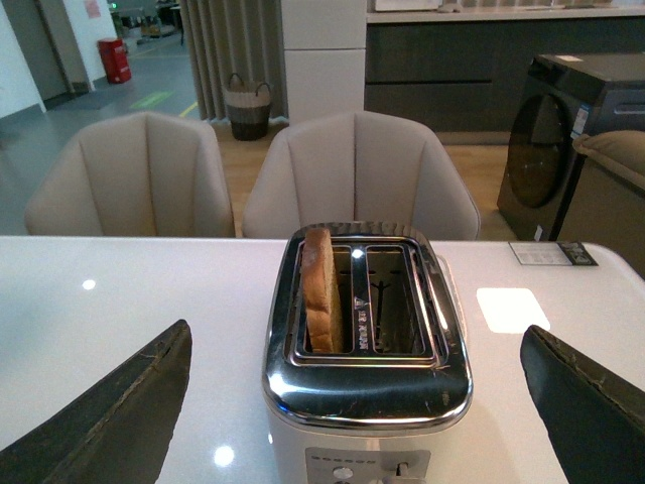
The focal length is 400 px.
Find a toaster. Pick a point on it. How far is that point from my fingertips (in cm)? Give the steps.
Where the fingertips would meet: at (354, 336), depth ≈ 10.0 cm
Toaster: at (366, 413), depth ≈ 25.7 cm
Forward = object depth - fingertip depth = 25.7 - 10.0 = 15.7 cm
Right of the fingertips ≈ 2.0 cm
Down from the fingertips ≈ 8.5 cm
Total distance = sqrt(forward^2 + right^2 + down^2) = sqrt(15.7^2 + 2.0^2 + 8.5^2) = 18.0 cm
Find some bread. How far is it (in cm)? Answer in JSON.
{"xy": [320, 296], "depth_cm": 31.4}
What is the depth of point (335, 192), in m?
0.901
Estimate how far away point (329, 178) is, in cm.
89.4
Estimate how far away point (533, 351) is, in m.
0.095
